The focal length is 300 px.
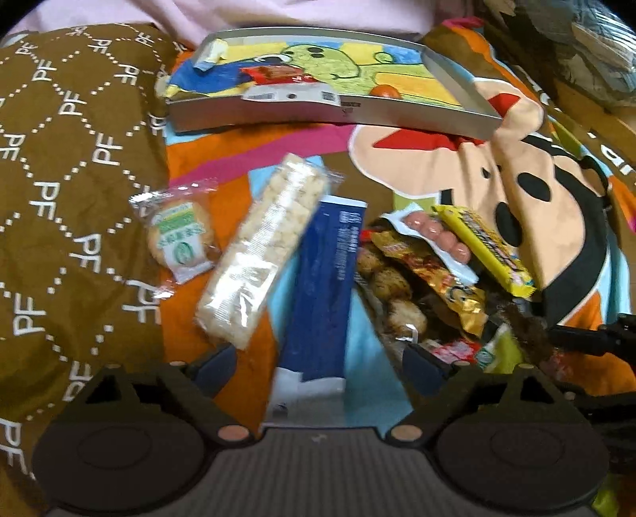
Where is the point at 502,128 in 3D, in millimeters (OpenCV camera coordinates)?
(234, -190, 292)

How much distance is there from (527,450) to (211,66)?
44.1 cm

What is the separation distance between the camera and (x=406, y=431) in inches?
2.38

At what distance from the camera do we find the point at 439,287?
18.3cm

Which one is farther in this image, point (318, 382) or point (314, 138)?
point (314, 138)

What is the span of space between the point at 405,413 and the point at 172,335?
0.454ft

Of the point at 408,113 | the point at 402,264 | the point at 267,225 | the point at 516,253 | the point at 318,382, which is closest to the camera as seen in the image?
the point at 318,382

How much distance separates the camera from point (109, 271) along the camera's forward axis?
0.545 ft

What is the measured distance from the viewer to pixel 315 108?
236 mm

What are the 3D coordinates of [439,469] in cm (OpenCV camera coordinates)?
(2.4, 4.0, 4.7)

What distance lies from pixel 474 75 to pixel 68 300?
20.20 inches

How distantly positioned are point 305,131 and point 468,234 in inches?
6.66

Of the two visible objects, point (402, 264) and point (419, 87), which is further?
point (419, 87)

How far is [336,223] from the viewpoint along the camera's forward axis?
20.3 centimetres

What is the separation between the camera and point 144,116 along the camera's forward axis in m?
0.22

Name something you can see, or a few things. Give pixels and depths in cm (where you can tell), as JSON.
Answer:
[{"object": "long blue packet", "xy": [324, 286], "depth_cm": 17.8}, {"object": "brown patterned quilt", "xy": [72, 159]}, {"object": "rice-crisp bar", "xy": [266, 251], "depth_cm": 16.5}, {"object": "shallow grey tray", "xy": [330, 109], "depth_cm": 23.8}, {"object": "red packet", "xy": [274, 74], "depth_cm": 22.9}, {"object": "round biscuit", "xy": [181, 239], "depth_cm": 16.8}]

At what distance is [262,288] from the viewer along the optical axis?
0.16m

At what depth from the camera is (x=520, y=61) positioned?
33.5 cm
